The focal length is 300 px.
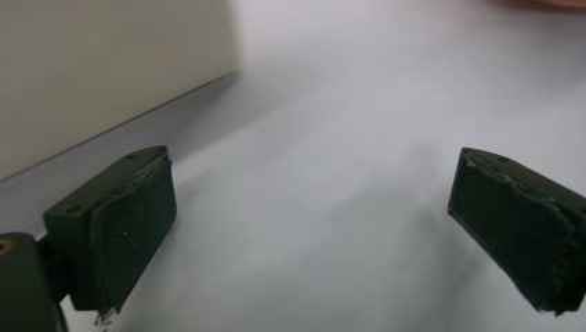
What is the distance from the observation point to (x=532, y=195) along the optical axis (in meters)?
0.064

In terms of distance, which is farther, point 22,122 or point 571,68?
point 571,68

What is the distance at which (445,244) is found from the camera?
0.097 meters

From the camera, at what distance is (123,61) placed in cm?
9.6

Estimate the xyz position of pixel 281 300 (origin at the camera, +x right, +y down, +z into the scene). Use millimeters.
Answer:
(-4, 40, 90)

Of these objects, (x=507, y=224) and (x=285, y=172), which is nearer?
(x=507, y=224)

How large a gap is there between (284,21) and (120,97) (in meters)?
0.079

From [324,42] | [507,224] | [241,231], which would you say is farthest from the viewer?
[324,42]

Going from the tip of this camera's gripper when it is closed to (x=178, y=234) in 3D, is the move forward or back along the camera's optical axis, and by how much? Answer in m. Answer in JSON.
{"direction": "back", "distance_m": 0.027}

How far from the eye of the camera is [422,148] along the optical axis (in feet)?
0.378

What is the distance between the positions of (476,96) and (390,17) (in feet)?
0.181

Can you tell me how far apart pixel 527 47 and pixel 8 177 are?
215 millimetres

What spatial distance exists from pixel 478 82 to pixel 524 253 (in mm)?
92

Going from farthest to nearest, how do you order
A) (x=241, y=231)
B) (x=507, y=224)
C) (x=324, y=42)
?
(x=324, y=42) → (x=241, y=231) → (x=507, y=224)

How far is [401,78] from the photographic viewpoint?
0.130 meters

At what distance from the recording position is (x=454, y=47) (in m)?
0.140

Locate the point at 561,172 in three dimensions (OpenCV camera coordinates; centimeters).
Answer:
(10.1, 0.2, 11.2)

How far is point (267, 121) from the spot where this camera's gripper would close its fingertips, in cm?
3.2

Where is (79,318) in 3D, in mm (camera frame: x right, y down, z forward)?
(-55, 39, 76)

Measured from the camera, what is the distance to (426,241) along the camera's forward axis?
3.94 inches

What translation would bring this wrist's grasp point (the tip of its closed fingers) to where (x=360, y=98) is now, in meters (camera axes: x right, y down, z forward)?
(0.018, -0.035, 0.010)

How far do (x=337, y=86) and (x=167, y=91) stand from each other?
0.067m

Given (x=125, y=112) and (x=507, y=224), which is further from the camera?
(x=125, y=112)

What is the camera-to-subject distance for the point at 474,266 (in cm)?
9.2

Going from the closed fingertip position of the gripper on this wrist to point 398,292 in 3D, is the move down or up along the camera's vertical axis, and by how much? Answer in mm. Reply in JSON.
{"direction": "down", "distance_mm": 32}

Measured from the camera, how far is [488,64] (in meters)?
0.137

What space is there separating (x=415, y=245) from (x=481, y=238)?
24 millimetres
